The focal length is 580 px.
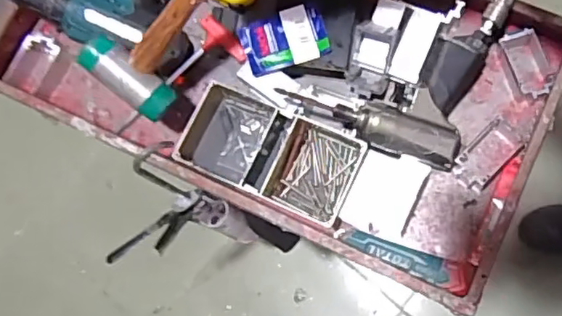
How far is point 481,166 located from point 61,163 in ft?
3.624

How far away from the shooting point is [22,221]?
1.444 metres

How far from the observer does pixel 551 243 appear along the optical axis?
114.2 cm

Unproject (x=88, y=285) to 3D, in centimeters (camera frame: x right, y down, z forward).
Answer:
(-41.6, 27.9, 139.1)

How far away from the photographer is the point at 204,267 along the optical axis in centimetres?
136.9

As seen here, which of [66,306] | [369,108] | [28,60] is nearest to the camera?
[369,108]

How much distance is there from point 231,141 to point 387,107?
0.195 metres

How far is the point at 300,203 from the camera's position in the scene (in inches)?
27.02

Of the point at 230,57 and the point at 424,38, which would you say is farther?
the point at 230,57

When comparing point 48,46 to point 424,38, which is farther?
point 48,46

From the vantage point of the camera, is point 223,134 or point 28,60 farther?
point 28,60

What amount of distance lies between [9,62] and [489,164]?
615 mm

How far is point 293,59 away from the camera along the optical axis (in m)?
0.677

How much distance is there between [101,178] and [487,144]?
102.0 cm

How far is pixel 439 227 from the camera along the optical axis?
65.8 centimetres

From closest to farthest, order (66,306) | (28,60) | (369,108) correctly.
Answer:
1. (369,108)
2. (28,60)
3. (66,306)

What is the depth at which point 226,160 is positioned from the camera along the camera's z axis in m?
0.716

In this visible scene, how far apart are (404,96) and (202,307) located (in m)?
0.859

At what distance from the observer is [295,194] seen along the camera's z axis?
2.258ft

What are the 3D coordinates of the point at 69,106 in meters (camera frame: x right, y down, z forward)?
(-0.263, -0.068, 0.790)

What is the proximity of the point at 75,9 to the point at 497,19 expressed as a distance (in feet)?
1.618

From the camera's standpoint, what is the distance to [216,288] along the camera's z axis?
1347 mm

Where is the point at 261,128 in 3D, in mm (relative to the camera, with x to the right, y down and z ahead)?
(-21, -36, 710)
